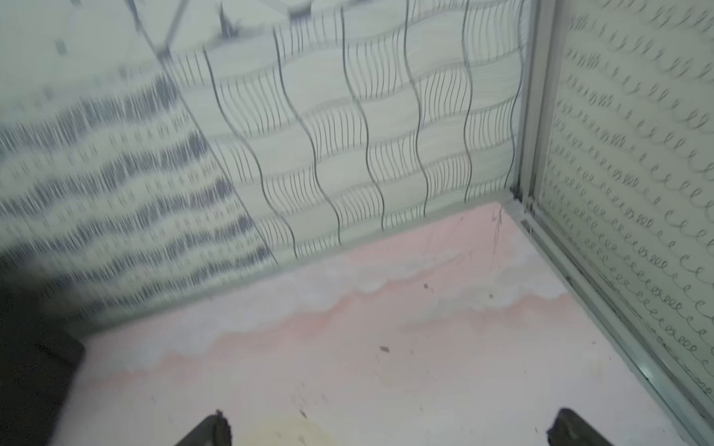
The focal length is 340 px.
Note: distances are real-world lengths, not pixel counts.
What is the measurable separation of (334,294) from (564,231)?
30.8cm

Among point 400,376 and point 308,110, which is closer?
point 400,376

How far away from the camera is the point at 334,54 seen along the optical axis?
36.6 cm

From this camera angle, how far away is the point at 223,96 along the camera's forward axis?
14.66 inches

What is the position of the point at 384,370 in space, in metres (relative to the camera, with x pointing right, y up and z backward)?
(0.029, -0.144, -0.345)

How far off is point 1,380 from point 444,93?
1.761ft

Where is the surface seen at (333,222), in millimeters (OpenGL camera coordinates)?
(-31, 0, -483)

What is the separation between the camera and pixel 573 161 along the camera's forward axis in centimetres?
39.5

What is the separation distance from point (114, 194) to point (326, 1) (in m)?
0.307

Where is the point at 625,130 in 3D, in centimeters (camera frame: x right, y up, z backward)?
(26.0, 8.3, -30.9)

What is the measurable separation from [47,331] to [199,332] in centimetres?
16.1

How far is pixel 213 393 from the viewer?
1.235 ft

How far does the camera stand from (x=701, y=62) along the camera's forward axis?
228mm

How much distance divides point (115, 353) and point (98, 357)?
0.023 meters

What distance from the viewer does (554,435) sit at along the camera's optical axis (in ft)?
0.287

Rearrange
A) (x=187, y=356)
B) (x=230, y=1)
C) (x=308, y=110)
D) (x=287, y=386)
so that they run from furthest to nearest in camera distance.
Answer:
(x=187, y=356) → (x=308, y=110) → (x=287, y=386) → (x=230, y=1)

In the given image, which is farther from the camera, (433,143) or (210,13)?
(433,143)

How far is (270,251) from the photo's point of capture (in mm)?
491

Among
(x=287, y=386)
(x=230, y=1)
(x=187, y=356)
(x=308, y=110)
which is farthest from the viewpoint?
(x=187, y=356)

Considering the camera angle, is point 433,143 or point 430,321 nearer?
point 430,321

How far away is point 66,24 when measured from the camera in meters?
0.321

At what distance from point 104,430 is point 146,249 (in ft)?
0.634

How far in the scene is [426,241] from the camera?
1.498 ft
